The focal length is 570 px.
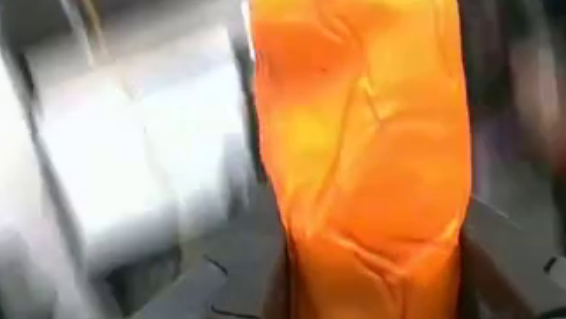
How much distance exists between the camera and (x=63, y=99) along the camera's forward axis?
3.142 metres

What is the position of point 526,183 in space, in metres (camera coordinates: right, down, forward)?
(1.270, 0.123, 2.899)

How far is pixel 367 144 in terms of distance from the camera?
82 millimetres

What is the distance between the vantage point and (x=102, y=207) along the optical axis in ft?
10.800

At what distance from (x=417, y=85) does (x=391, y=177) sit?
0.046 feet

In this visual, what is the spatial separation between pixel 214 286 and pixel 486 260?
0.116 ft

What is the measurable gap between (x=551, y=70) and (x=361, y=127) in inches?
123.95

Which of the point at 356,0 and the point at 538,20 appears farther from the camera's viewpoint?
the point at 538,20

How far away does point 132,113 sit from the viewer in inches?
127.33

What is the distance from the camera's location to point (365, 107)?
0.082 m

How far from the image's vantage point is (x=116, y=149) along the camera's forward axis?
10.674 feet

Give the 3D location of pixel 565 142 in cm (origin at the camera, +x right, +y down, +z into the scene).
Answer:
(146.1, -8.5, 285.0)

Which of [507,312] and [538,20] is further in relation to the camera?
[538,20]

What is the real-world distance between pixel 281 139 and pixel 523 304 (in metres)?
0.041

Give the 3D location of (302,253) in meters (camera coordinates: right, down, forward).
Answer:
(0.003, 0.013, 0.083)

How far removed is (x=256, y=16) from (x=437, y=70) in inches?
1.12

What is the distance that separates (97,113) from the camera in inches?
125.82

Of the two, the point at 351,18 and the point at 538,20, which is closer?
the point at 351,18

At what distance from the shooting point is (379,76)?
82mm

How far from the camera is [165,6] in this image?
10.124 ft
